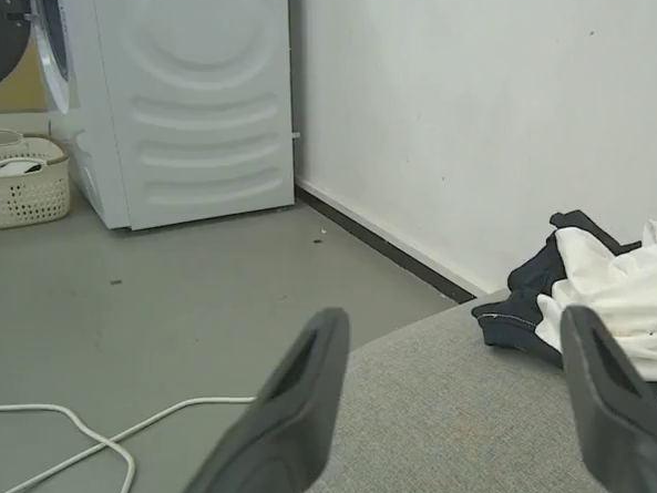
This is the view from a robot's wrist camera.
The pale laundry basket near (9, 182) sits 5.0ft from the camera.
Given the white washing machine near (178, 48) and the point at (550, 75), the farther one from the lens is the white washing machine near (178, 48).
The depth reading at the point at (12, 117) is 6.6ft.
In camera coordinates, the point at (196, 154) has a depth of 4.9ft.
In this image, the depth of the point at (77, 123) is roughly 4.8ft.
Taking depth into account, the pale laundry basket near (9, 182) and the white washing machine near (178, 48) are 1.8ft apart.
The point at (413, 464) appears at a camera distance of 1.1ft.
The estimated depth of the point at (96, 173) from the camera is 4.7ft.
